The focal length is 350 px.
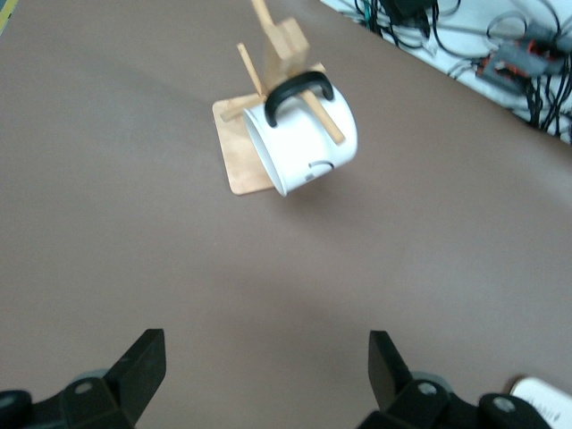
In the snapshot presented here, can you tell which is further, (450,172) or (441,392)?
(450,172)

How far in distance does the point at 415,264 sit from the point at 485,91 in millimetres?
356

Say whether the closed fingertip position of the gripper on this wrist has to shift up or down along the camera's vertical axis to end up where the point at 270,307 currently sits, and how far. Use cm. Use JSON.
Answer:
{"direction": "down", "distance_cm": 9.1}

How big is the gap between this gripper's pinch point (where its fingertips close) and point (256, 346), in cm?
46.0

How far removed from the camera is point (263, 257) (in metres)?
0.599

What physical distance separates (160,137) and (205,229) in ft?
0.569

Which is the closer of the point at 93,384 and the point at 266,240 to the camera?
the point at 93,384

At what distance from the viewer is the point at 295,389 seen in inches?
23.60

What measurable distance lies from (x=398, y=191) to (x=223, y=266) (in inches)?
13.27

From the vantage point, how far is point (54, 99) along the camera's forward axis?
56.8cm

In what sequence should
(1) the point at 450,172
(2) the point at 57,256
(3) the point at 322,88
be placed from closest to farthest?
(3) the point at 322,88
(2) the point at 57,256
(1) the point at 450,172

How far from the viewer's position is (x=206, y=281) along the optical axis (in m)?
0.588

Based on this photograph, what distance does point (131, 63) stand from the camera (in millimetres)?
583

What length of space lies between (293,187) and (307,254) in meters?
0.281

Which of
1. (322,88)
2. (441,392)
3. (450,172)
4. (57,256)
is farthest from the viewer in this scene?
(450,172)

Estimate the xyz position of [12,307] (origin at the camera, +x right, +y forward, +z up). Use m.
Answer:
(-0.446, 0.555, -0.145)

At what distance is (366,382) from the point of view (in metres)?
0.613

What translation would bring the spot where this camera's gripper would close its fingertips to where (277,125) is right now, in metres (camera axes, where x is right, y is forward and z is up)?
(0.000, 0.148, 0.146)

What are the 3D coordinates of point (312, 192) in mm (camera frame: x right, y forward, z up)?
(41, 611, 45)

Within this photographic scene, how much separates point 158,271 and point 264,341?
0.217 metres

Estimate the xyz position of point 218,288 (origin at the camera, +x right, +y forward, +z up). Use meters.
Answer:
(-0.120, 0.590, -0.119)

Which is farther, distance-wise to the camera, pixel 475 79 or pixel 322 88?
pixel 475 79

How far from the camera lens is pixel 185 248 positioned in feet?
1.922

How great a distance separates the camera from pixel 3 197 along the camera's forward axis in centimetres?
55.7

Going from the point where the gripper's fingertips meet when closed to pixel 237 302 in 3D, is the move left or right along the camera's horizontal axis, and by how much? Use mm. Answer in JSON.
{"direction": "left", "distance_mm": 78}

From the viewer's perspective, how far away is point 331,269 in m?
0.611

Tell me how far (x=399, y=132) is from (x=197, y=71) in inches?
14.69
